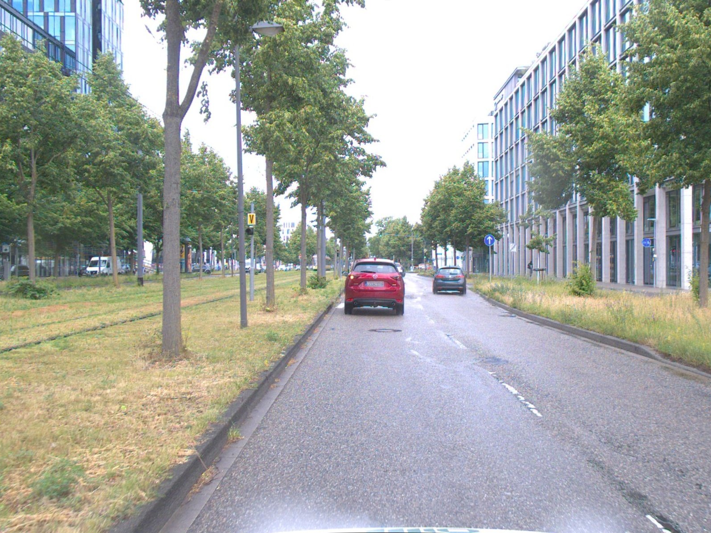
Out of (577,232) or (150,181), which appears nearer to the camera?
(150,181)

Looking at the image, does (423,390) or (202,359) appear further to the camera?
(202,359)

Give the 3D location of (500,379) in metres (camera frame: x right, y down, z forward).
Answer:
(1.99, 1.47, 9.75)

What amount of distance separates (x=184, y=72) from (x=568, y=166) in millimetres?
21673

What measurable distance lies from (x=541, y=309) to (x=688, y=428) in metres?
14.7

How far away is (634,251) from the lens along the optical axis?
178 ft

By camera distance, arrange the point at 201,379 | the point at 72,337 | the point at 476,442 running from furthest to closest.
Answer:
1. the point at 72,337
2. the point at 201,379
3. the point at 476,442

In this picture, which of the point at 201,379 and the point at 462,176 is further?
the point at 462,176

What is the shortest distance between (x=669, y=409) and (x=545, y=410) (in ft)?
4.48

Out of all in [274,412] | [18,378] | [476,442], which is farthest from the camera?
[18,378]

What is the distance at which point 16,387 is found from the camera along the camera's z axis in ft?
28.8

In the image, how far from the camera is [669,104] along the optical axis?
1825cm

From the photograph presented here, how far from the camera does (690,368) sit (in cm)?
1067

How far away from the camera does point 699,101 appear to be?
17116 millimetres

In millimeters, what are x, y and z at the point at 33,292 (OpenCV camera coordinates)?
(-13016, 990, 29655)

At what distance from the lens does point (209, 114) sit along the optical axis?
9.65 meters

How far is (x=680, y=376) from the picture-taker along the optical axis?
11357 millimetres

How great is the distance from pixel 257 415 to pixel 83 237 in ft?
184

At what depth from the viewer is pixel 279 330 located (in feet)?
47.9

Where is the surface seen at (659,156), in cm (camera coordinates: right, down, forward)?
(762, -264, 1770)

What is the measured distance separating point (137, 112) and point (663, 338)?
32306 millimetres

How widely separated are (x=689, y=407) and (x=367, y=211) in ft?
207

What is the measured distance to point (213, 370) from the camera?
9164mm
